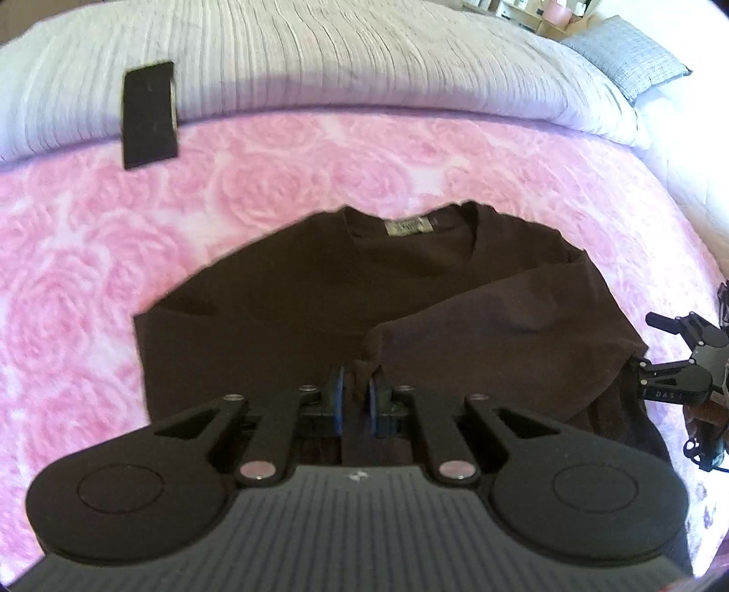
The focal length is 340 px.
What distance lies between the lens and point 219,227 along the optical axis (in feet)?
0.949

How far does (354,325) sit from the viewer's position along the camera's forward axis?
263 mm

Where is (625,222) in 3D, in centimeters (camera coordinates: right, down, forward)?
(50.0, -13.4, 48.0)

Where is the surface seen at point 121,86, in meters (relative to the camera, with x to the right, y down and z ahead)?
(-0.322, -0.282, 0.306)

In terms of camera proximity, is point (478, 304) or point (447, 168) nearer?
point (478, 304)

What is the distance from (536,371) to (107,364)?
34.1 cm

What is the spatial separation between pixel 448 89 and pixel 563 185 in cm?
25.6

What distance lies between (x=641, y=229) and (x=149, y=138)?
84.1 cm

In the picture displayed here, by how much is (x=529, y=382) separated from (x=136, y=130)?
50.9 centimetres

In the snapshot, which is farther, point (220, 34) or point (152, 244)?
point (220, 34)

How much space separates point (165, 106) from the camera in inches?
13.16

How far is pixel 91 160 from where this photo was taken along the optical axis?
0.304 meters

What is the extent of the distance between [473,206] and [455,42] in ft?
1.271

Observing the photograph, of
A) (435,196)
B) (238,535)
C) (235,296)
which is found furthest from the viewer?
(435,196)

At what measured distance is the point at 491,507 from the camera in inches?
1.99

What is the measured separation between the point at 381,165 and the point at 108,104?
1.264ft

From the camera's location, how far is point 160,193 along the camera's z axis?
0.298m

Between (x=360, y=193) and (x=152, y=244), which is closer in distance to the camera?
(x=152, y=244)

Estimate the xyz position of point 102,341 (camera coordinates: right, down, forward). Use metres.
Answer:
(-0.202, 0.037, 0.207)

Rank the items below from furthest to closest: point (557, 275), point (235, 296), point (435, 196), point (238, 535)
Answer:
1. point (435, 196)
2. point (557, 275)
3. point (235, 296)
4. point (238, 535)

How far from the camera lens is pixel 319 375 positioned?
0.752 ft

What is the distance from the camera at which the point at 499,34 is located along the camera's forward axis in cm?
56.1

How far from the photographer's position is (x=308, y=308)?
0.866ft
